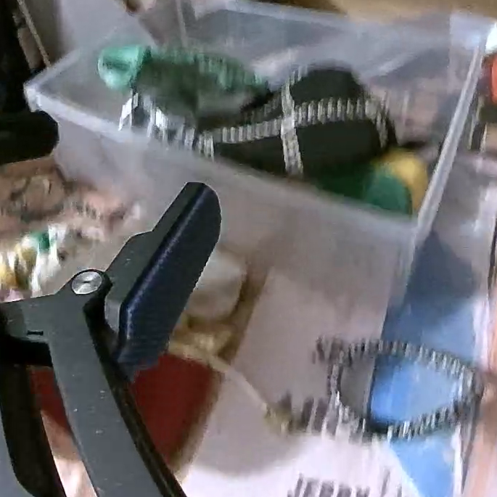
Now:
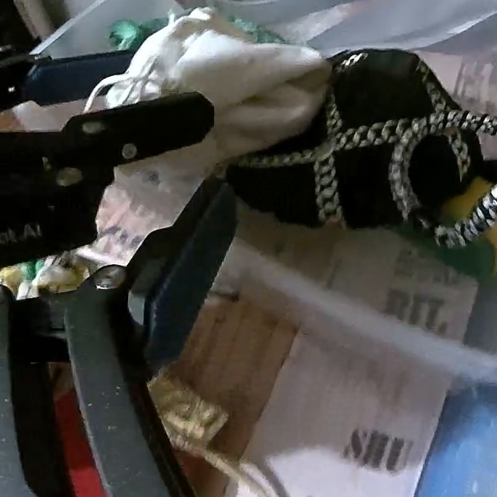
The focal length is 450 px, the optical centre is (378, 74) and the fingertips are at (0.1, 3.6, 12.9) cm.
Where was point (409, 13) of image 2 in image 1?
[346, 53]
